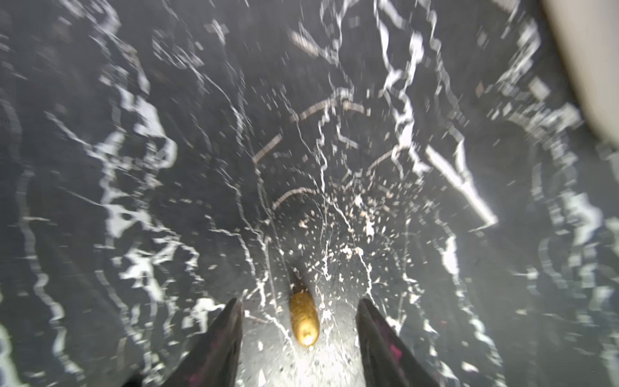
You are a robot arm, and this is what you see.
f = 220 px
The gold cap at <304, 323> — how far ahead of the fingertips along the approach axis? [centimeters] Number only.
1.6

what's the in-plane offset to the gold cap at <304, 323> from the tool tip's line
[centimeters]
right 0.1 / down 3.3

